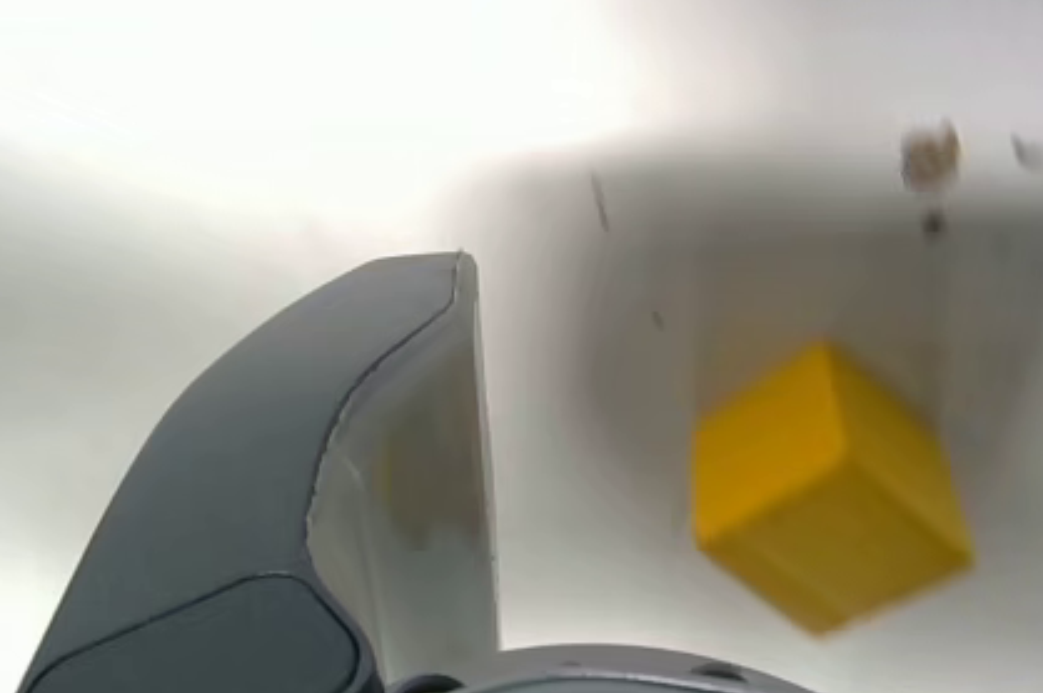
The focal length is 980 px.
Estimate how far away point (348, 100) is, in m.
0.202
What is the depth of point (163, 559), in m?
0.078
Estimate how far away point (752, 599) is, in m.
0.272
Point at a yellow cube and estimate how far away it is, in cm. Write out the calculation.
Pixel: (824, 487)
Endpoints: (749, 387), (890, 601)
Apparent span = sqrt((890 - 749)**2 + (601 - 387)**2) = 256 px
Physical span ~ 5.4 cm
Distance from the camera = focal length * physical span / apparent span = 980 * 5.4 / 256 = 20.7 cm
